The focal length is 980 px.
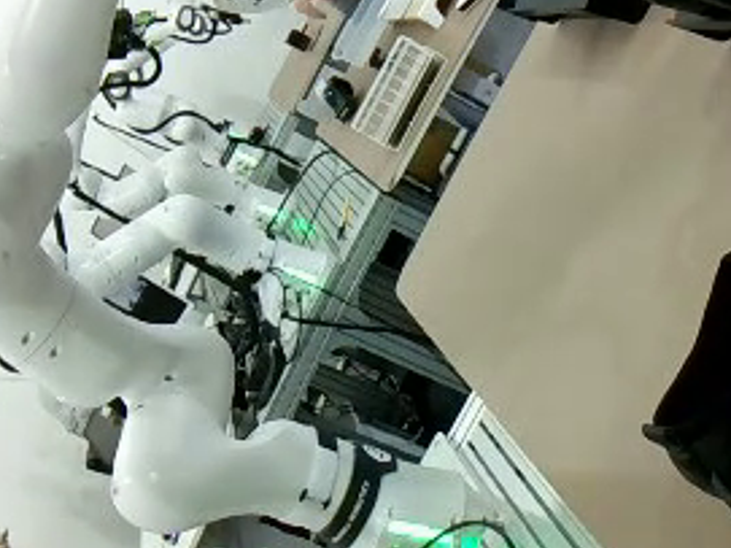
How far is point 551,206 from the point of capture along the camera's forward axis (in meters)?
0.944

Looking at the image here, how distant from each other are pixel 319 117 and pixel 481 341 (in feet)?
4.686

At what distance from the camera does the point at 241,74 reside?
3357 mm

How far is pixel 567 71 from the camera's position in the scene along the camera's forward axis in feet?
3.461

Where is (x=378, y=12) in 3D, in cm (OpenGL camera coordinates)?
(2.1, 62.9, -230.4)

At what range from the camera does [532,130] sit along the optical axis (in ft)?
3.549

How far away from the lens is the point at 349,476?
44.92 inches

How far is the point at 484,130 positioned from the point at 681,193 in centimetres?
50.8

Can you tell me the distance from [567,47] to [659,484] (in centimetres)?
62.9

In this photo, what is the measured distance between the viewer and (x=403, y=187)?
1606 millimetres

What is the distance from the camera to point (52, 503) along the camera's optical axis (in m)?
3.641

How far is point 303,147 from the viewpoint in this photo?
2.339 meters

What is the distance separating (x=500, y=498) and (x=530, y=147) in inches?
15.51

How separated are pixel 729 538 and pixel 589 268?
337mm

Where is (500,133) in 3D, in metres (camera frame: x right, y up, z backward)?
(0.162, 0.171, -1.174)

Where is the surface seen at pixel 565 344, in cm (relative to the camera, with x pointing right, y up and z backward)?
(16.7, -5.9, -80.5)

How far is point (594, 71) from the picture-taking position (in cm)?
98.9
